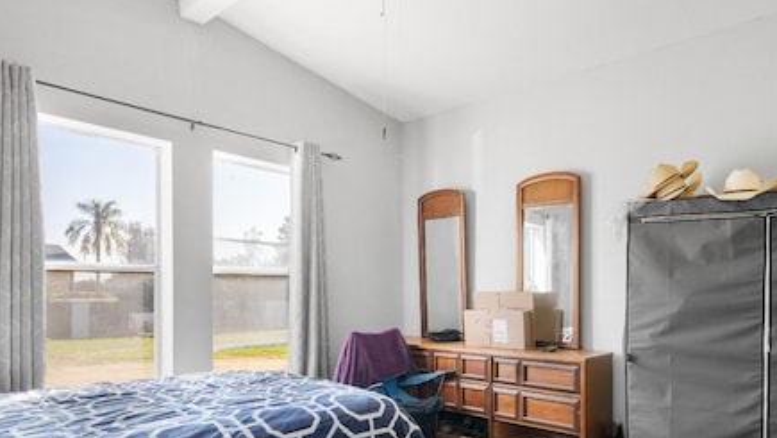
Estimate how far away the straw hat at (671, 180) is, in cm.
283.9
